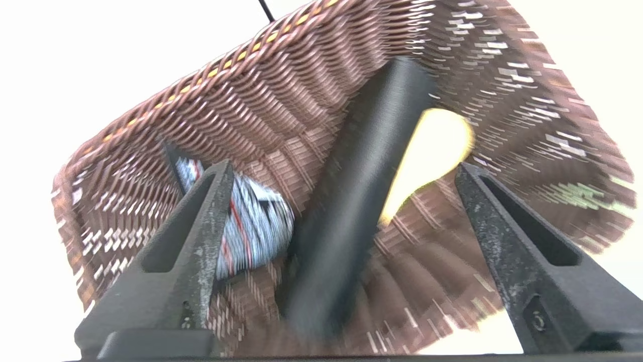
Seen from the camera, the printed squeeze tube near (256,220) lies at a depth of 19.1 centimetres.
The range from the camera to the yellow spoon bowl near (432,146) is 23.0 centimetres.
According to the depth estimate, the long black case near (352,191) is 20.2 centimetres from the camera.
